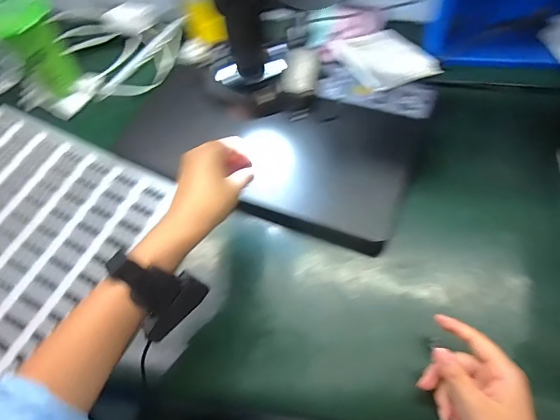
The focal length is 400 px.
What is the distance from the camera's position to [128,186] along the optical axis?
520 mm

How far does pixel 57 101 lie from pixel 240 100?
35.8 cm

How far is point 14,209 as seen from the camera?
0.503 metres

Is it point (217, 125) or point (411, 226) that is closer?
point (411, 226)

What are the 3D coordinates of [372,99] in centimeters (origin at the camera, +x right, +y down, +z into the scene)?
(12.1, -14.3, 54.3)

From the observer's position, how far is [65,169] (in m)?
0.539

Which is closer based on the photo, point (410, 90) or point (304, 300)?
point (304, 300)

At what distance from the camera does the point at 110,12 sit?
25.99 inches

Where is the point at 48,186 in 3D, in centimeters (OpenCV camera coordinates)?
(-30.6, -3.0, 52.5)

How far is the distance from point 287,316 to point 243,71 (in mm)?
256

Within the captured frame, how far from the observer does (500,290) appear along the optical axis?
0.426 metres

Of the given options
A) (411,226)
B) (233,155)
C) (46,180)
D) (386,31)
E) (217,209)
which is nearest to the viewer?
(217,209)

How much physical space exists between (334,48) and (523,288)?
393mm

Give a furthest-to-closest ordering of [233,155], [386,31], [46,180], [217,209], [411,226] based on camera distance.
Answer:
[386,31] → [46,180] → [411,226] → [233,155] → [217,209]

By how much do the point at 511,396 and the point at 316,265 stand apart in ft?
0.711

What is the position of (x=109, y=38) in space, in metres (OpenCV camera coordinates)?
(-0.274, -0.274, 0.661)

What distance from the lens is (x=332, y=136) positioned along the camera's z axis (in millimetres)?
542

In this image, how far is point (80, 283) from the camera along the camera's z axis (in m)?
0.457

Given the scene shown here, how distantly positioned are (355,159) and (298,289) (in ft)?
0.628

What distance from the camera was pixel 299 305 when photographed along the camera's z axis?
1.423 feet

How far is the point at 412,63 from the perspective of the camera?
59.1 centimetres

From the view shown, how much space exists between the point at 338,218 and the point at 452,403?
22.9cm

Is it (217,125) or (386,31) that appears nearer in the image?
(217,125)
